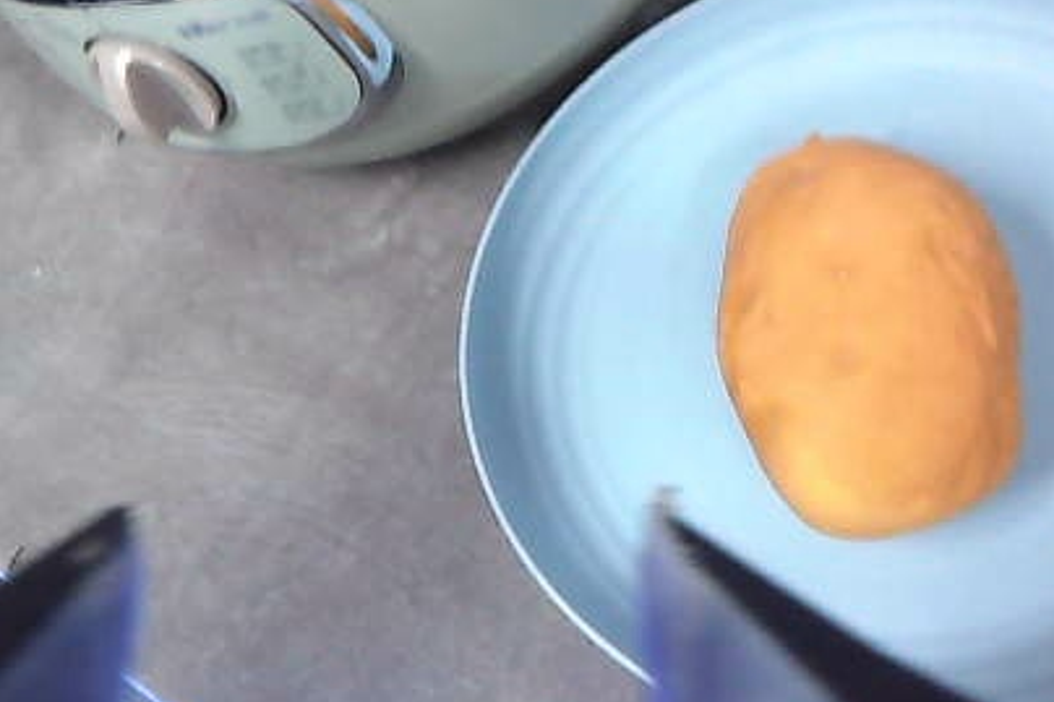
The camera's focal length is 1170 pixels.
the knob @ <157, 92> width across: 37 millimeters
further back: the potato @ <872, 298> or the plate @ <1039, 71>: The plate
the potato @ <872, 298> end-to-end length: 87 millimeters
